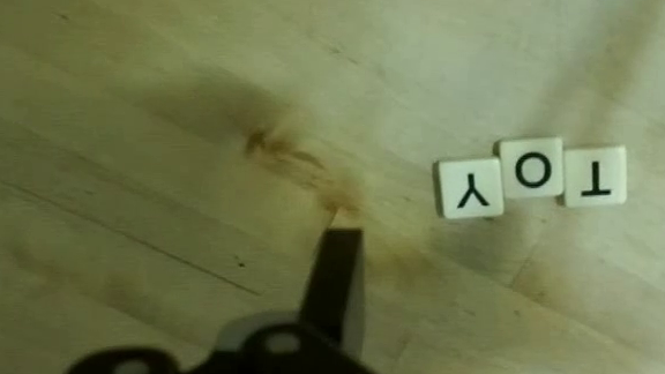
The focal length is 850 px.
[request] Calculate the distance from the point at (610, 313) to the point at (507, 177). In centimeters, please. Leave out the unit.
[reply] 6.0
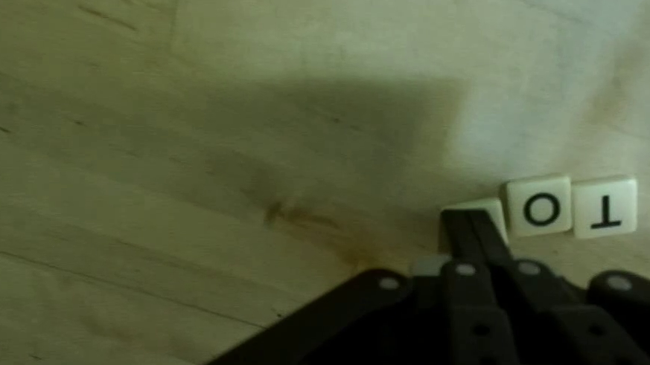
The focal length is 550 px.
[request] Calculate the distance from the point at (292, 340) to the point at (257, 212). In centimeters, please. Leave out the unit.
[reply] 8.4
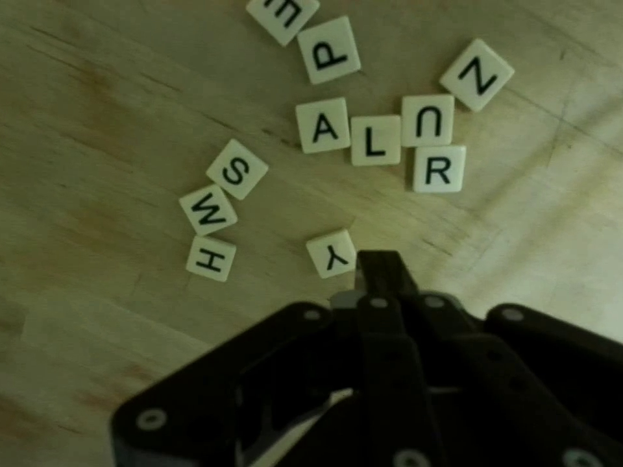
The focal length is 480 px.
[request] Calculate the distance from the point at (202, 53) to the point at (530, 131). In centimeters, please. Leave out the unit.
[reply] 12.6
